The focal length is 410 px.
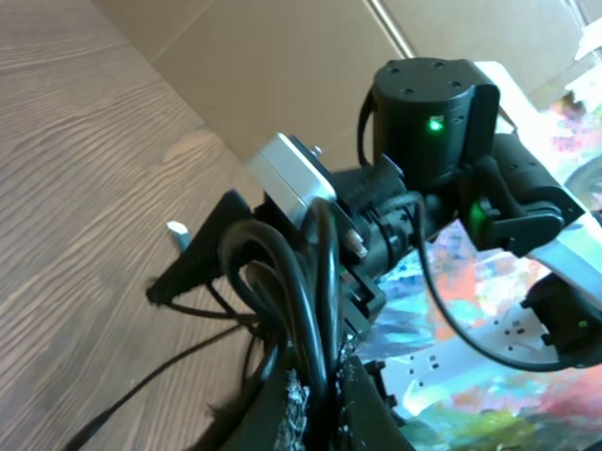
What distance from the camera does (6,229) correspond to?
0.422 metres

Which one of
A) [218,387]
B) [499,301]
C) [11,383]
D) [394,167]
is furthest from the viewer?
[499,301]

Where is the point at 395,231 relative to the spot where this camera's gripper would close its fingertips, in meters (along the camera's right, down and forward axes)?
(0.052, -0.030, 0.149)

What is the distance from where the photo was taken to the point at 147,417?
424mm

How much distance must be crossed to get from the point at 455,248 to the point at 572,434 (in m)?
0.918

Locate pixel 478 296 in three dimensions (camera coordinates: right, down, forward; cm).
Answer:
(49.3, 19.7, 109.8)

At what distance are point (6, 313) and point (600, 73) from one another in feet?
3.522

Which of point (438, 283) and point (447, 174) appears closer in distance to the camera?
point (447, 174)

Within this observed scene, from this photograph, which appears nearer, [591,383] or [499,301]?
[499,301]

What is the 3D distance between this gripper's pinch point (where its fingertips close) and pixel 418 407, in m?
0.434

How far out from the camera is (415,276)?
110.7 cm

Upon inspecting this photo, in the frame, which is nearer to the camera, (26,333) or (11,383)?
(11,383)

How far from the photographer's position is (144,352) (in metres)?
0.466

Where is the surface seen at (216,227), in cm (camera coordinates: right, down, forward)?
(-4.9, 0.1, 24.3)

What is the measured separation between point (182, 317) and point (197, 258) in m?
0.327

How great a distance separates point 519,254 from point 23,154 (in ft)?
1.736

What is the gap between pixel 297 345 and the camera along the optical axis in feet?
0.279

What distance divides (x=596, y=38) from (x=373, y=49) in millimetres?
458

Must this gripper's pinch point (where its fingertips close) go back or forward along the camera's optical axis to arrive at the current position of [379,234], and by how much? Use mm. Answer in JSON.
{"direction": "forward", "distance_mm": 141}

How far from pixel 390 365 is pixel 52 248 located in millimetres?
400

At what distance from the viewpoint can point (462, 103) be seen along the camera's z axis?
0.720ft

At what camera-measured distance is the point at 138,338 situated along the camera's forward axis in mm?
469

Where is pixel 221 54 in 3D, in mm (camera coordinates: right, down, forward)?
(-164, -356, 857)

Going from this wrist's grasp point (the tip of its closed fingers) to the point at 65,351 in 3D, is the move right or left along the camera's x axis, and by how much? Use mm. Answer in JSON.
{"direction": "left", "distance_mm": 227}

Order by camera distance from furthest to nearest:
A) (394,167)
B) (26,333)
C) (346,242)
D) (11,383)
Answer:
(26,333) → (11,383) → (394,167) → (346,242)

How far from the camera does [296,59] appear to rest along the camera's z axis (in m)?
0.849

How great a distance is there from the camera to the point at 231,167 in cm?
90.7
